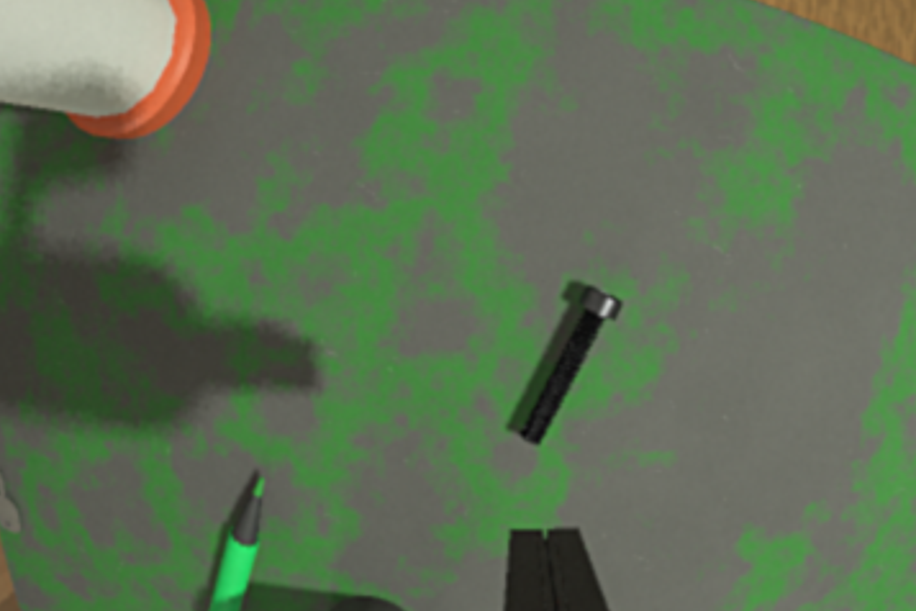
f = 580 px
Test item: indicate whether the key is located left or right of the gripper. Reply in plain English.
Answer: That's left.
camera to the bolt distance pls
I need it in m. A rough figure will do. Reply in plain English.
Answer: 0.26 metres.
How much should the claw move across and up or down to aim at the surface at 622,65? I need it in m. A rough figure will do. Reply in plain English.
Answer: Shift 0.05 metres to the right and 0.15 metres up.
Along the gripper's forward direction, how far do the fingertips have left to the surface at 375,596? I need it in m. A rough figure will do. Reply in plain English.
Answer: Estimated 0.15 metres.
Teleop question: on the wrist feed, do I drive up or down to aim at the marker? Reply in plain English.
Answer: Down in the wrist-cam view.
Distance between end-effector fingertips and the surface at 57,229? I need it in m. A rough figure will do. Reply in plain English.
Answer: The surface at 57,229 is 0.31 metres away.
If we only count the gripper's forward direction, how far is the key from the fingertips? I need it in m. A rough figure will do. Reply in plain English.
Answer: Roughly 0.15 metres ahead of the tips.
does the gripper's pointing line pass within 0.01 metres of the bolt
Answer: No
